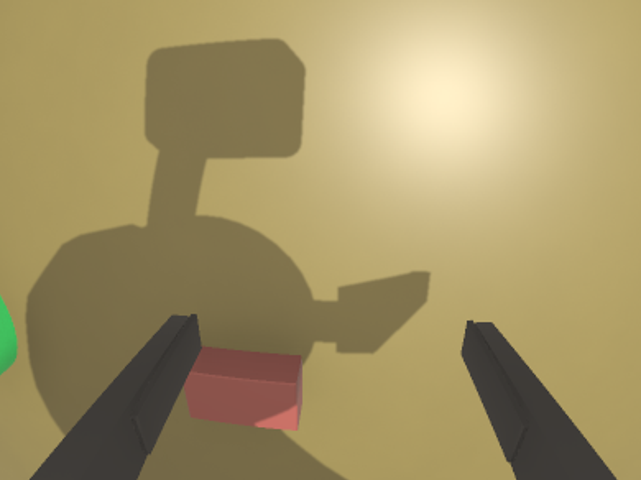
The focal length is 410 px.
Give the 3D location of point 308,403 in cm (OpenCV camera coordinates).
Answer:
(-0.6, 7.0, 16.7)

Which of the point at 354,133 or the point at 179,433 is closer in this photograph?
the point at 354,133

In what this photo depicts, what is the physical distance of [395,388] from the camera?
0.161 metres

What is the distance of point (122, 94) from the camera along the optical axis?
0.130m

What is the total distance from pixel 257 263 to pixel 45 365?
14.0cm

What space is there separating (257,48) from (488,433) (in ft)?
0.618

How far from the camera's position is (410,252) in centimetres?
14.1

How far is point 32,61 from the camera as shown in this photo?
12.7 cm

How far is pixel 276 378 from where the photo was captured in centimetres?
14.3

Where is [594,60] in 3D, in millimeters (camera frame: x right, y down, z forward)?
(96, -62, 112)

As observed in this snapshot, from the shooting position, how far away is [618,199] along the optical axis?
0.128m

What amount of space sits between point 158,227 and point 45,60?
0.084 meters

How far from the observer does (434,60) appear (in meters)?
0.119

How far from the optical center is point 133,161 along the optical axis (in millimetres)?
138

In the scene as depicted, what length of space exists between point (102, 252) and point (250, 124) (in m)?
0.081
